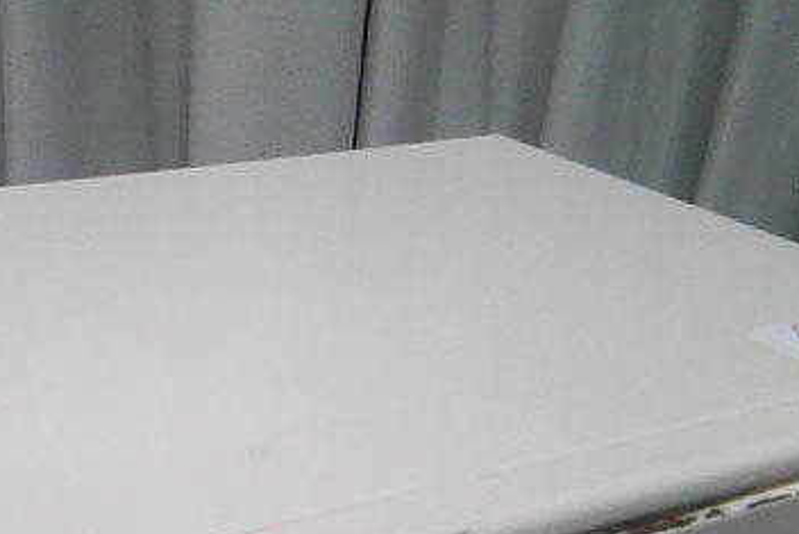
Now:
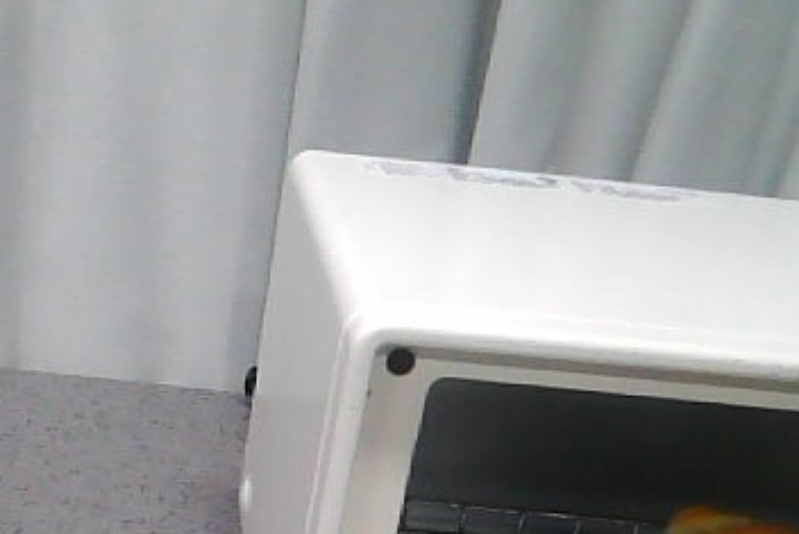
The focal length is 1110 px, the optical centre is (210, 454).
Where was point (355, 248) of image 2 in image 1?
out of view
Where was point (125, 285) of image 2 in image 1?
out of view
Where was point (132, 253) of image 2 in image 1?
out of view
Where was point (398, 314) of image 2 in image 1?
out of view
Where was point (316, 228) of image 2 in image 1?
out of view
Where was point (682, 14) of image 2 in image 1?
out of view
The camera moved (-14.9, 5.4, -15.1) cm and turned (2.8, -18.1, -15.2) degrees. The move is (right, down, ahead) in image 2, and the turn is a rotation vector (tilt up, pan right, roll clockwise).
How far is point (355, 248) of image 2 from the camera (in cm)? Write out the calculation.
Match in image 1: out of view, so can't triangulate
Depth ≈ 35.2 cm
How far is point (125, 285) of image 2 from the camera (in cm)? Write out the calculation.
Match in image 1: out of view, so can't triangulate
Depth ≈ 71.8 cm
